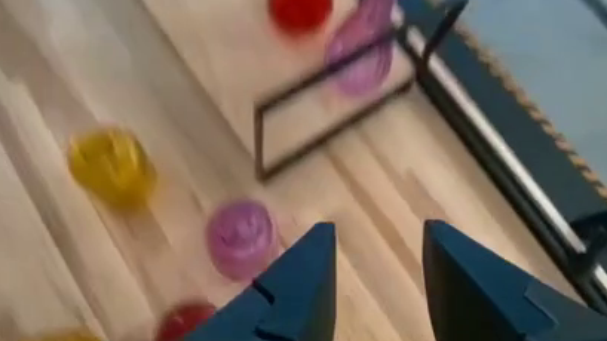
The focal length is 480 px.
(1) If the wrist camera rolled 180 degrees about its lens axis, on which side of the yellow vase at (x=110, y=166) would the ribbed pink vase at (x=242, y=232) appear, right or left? Format: JSON
Solution: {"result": "left"}
(2) Where would you grab the yellow vase at (x=110, y=166), its left or right side, to pull it out toward the nearest side edge of the image? Format: JSON
Solution: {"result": "left"}
